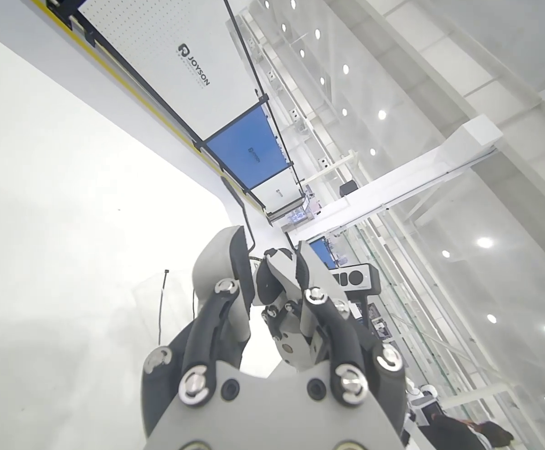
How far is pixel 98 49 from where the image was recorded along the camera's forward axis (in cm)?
169.1

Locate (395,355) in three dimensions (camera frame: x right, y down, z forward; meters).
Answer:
(0.044, 0.047, 0.069)

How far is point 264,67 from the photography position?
4906mm

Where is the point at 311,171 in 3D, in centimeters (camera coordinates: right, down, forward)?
(86.2, -117.4, 468.6)

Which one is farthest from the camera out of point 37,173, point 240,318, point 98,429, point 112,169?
point 112,169

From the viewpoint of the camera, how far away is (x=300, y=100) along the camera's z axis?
516.7 cm

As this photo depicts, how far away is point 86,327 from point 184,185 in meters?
0.42

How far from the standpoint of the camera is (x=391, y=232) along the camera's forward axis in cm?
462.0

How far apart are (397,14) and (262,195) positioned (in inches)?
124.23

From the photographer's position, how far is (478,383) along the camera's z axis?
3.50m

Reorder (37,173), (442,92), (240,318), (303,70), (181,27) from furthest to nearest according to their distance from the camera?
1. (303,70)
2. (442,92)
3. (181,27)
4. (37,173)
5. (240,318)

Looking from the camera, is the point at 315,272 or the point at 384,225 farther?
the point at 384,225

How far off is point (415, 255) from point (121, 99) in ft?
17.36

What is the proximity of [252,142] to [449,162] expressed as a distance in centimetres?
245.7

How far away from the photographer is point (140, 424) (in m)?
0.20

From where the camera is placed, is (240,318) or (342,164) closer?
(240,318)

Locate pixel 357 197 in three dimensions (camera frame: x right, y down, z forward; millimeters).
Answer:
(1284, -399, 3156)

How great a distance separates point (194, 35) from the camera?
5.655ft

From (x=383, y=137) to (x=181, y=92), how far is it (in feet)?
11.68

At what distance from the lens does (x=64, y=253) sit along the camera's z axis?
224 millimetres

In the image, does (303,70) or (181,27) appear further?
(303,70)

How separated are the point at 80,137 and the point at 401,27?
4.14 metres

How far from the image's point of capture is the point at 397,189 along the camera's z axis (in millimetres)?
2887
